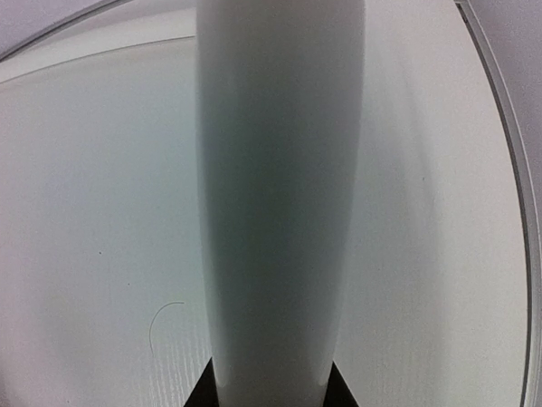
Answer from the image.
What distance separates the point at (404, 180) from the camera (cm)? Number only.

18.8

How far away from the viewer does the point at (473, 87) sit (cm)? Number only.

19.0

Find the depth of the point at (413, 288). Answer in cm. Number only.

17.5

